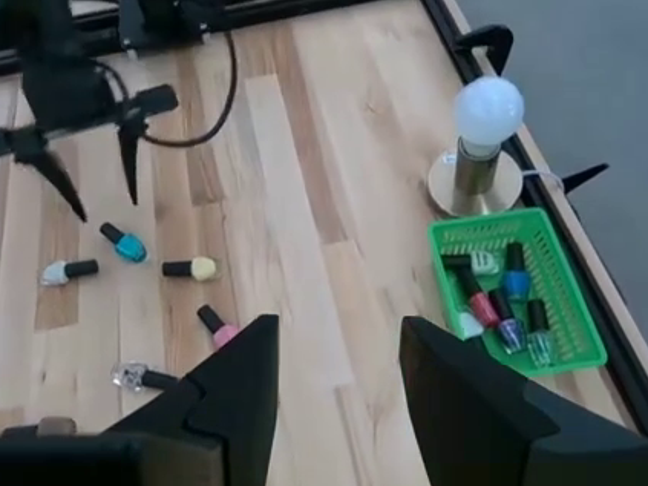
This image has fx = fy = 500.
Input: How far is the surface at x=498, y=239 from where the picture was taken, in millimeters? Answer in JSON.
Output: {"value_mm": 506}
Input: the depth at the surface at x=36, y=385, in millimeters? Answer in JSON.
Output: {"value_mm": 467}
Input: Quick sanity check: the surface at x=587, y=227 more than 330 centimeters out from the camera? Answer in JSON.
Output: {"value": false}
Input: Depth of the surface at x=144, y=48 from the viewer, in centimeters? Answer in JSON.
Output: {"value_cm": 68.7}
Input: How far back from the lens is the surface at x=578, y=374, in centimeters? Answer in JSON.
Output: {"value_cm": 47.0}
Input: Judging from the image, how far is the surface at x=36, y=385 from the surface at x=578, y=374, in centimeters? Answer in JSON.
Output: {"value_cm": 51.8}
